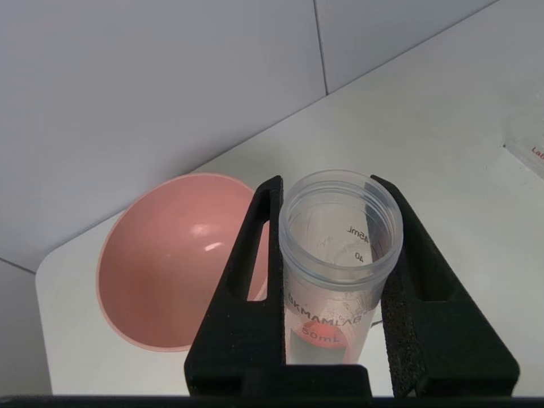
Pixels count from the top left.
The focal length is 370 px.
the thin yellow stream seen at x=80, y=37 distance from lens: Not in this picture.
distance camera to the pink bowl seen at x=161, y=266: 352mm.
the spot at pixel x=364, y=118 observed depth: 415mm.
